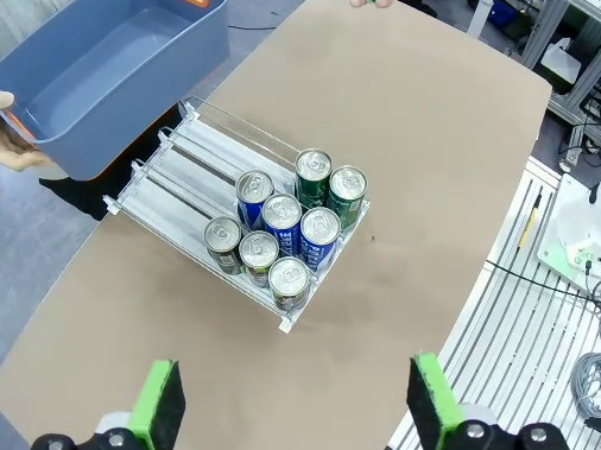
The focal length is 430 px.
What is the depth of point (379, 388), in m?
0.607
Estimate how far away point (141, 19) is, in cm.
57.5
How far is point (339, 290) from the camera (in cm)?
66.0
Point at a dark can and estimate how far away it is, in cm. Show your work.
Location: (283, 211)
Edges: (265, 225), (298, 225)
Size in the image = 298 - 265 = 33 px
Physical size ≈ 4.3 cm
Depth = focal length × physical size / size in the image = 430 × 4.3 / 33 = 56.0 cm
